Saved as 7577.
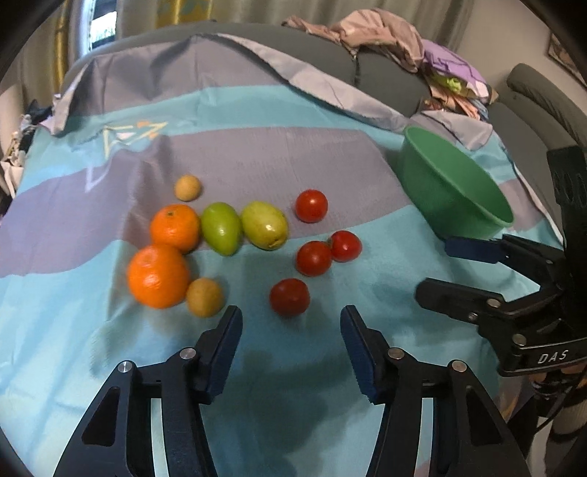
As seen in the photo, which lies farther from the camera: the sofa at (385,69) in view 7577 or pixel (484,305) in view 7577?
sofa at (385,69) in view 7577

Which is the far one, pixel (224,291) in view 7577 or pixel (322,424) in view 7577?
pixel (224,291) in view 7577

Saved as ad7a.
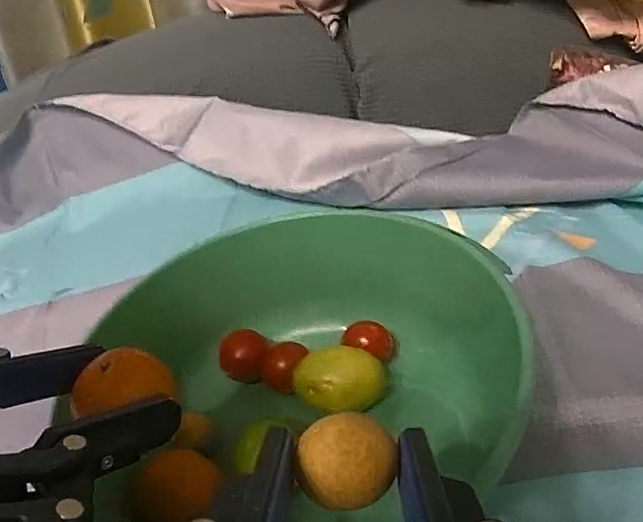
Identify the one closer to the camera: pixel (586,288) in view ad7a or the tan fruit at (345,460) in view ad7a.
tan fruit at (345,460) in view ad7a

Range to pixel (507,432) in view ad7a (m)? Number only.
0.128

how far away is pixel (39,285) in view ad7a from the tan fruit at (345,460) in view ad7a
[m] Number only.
0.446

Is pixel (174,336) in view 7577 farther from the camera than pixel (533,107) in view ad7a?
no

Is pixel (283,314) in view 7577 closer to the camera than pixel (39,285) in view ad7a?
yes

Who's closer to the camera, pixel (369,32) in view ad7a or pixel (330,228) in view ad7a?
pixel (330,228) in view ad7a

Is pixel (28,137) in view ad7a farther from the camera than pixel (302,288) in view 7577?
yes

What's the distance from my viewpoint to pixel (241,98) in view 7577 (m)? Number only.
0.372

